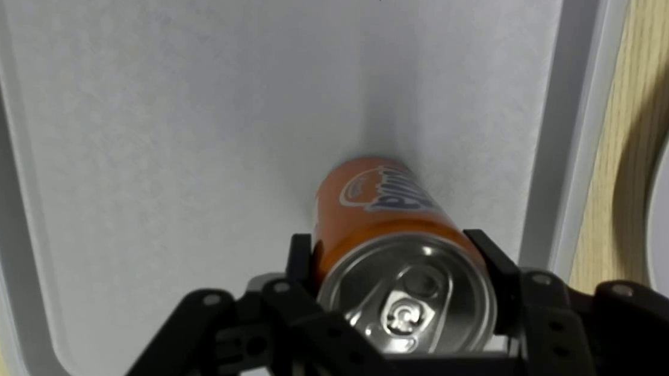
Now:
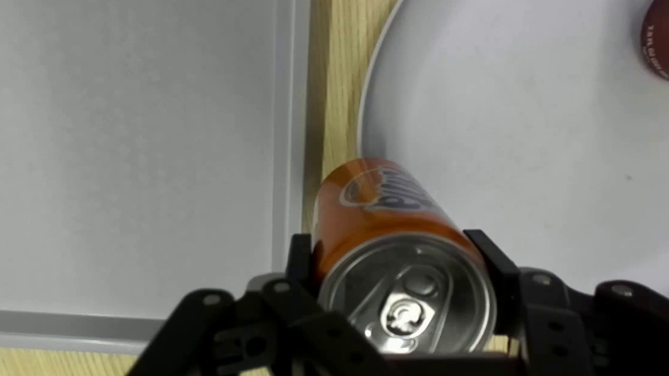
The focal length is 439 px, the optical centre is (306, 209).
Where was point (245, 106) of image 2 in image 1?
[500, 163]
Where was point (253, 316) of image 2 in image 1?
on the gripper
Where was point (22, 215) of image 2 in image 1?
hidden
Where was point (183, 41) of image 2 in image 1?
[434, 91]
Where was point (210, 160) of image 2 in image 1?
hidden
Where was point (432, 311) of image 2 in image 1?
moved
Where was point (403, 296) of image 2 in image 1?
moved
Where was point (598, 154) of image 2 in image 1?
out of view
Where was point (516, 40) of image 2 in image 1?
out of view
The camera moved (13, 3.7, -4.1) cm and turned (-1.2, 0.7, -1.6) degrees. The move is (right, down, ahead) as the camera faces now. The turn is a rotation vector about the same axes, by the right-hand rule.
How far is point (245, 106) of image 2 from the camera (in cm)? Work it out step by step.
Same point in image 1: (500, 163)
Lens distortion: small
With the camera's turn undone = (500, 163) rotated by (1.2, -0.7, 1.6) degrees = (495, 159)
Disparity in x = 495 - 245 = 250 px
Pixels from centre = 495 - 306 = 189 px
Depth = (focal length * move right - pixels from centre * move ahead) / disparity = (439 * 13 - 189 * (-4.1)) / 250 = (5707 - (-774.9)) / 250 = 6481.9 / 250 = 25.9 cm
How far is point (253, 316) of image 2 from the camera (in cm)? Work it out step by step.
Same point in image 1: it moves with the camera, so can't triangulate
Estimated depth ~ 11.6 cm
